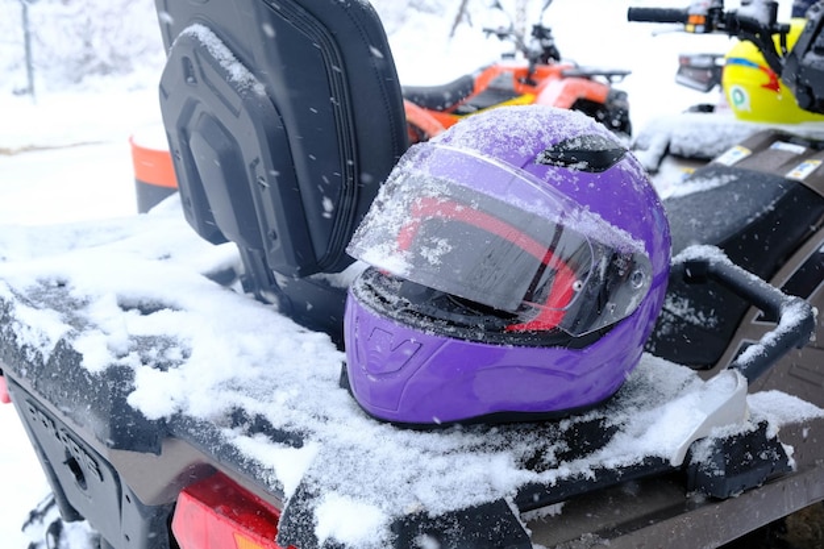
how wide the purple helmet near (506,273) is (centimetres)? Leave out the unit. 26.5
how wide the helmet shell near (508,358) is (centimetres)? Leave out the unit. 26.0
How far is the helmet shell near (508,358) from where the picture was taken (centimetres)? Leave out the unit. 101.4
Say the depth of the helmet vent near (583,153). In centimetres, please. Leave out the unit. 106.2
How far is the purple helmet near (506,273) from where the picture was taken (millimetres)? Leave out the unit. 1004
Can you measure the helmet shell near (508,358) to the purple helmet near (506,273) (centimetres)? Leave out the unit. 7.2
